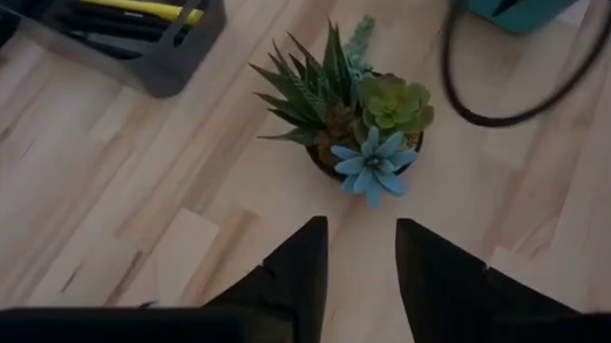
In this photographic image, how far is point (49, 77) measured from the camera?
1.292ft

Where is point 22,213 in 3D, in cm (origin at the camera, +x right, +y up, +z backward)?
(-25.3, -3.8, -35.6)

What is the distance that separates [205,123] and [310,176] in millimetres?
115

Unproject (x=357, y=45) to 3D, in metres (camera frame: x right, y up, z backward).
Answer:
(0.055, 0.133, -0.396)

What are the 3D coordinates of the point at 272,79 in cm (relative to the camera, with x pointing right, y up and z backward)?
(-2.3, 6.7, -27.8)

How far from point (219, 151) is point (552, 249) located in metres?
0.329

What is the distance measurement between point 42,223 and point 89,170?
0.060 m

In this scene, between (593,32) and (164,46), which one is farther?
(593,32)

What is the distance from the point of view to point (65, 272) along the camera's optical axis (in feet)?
1.121

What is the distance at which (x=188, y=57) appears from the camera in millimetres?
364

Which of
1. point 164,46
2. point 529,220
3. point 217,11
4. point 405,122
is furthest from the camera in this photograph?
point 217,11

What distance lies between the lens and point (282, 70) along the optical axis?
0.277 metres

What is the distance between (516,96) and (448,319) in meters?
0.381

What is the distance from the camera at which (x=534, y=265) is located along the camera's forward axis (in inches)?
13.21

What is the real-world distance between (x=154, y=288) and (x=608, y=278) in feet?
1.354

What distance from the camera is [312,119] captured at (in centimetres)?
28.4

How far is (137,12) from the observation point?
403 millimetres

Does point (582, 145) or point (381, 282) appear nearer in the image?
point (381, 282)

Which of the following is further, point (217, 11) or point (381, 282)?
point (217, 11)

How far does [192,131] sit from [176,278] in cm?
13.7

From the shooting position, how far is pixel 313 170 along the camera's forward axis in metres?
0.363

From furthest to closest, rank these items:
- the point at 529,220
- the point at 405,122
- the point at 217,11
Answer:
the point at 217,11 > the point at 529,220 > the point at 405,122

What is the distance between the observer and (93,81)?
392 mm
